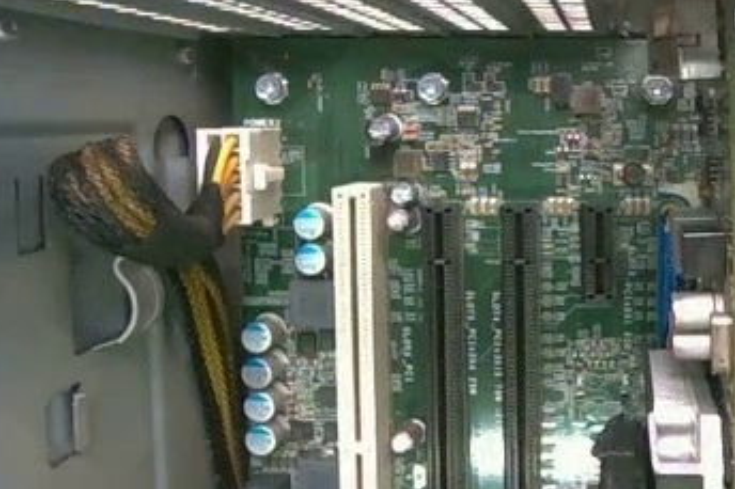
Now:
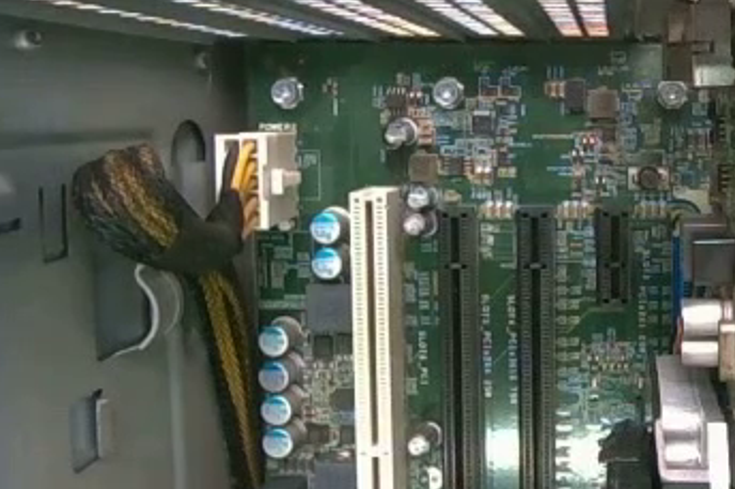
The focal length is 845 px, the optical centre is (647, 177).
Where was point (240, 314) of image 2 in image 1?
[222, 311]
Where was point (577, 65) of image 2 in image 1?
[562, 60]
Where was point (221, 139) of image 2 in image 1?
[203, 134]
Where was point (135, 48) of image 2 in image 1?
[116, 41]
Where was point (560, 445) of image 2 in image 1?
[546, 442]
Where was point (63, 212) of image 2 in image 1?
[40, 204]
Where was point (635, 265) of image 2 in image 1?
[620, 261]
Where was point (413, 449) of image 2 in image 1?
[397, 446]
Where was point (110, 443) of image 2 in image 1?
[87, 437]
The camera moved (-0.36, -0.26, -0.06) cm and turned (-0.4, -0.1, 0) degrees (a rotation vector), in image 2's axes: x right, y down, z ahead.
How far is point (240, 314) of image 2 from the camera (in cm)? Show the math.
In image 1: (222, 311)
Lens distortion: small
With the camera's turn undone = (222, 311) rotated by (0.4, 0.1, 0) degrees = (224, 305)
Parallax in x = 224 - 240 = -16 px
Pixels from centre = 224 - 647 = -423 px
Depth = (focal length * move right - pixels from centre * move ahead) / parallax = (845 * (-0.36) - (-423) * (-0.06)) / (-16) = (-304.2 - 25.38) / (-16) = -329.58 / (-16) = 20.6 cm
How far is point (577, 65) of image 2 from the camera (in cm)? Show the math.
In image 1: (562, 60)
Lens distortion: small
With the camera's turn undone = (562, 60) rotated by (0.4, 0.1, 0) degrees = (563, 54)
Parallax in x = 563 - 577 = -14 px
Pixels from centre = 563 - 647 = -84 px
Depth = (focal length * move right - pixels from centre * move ahead) / parallax = (845 * (-0.36) - (-84) * (-0.06)) / (-14) = (-304.2 - 5.04) / (-14) = -309.24 / (-14) = 22.1 cm
